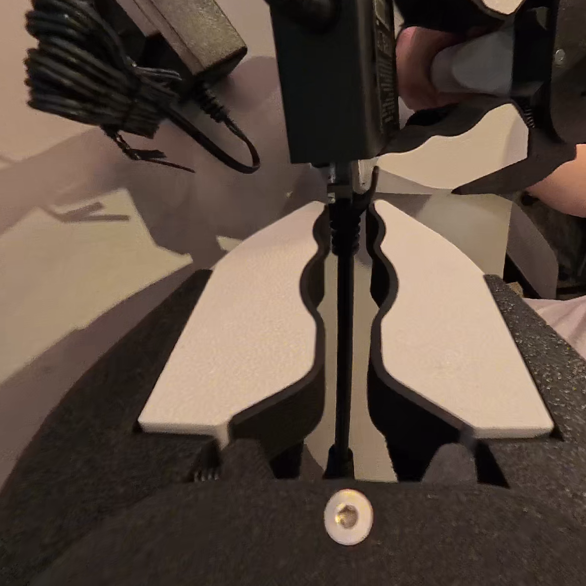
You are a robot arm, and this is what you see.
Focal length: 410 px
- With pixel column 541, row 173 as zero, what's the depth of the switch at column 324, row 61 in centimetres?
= -6.4
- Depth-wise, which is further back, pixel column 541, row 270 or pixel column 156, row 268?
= pixel column 541, row 270
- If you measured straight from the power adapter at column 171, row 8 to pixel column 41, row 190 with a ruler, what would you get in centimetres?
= 8.0
